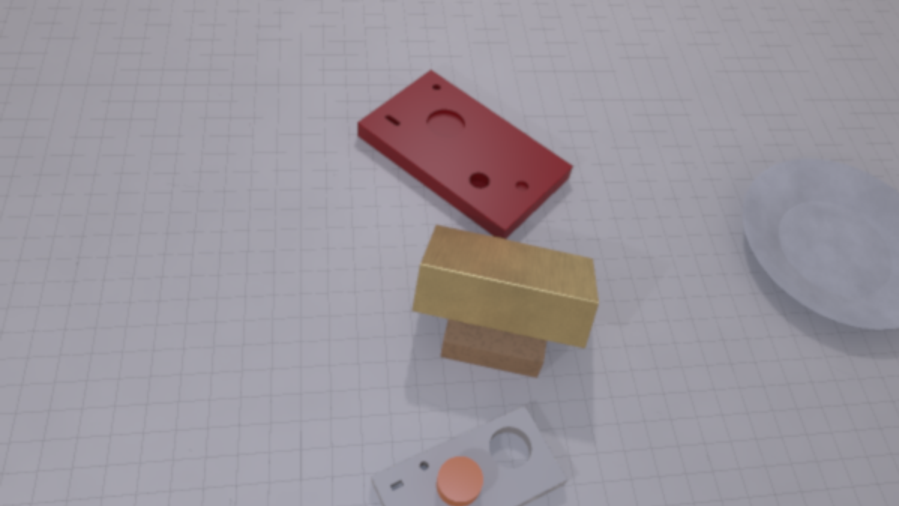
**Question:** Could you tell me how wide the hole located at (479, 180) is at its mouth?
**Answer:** 18 millimetres

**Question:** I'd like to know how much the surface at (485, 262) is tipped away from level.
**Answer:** 32°

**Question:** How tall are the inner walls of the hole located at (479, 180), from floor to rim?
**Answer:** 12 millimetres

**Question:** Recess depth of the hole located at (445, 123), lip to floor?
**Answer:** 5 millimetres

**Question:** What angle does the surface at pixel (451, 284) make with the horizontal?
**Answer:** 58°

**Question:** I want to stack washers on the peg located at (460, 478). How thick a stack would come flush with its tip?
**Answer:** 14 millimetres

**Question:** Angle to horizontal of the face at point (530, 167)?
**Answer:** 0°

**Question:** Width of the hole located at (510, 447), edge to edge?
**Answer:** 30 millimetres

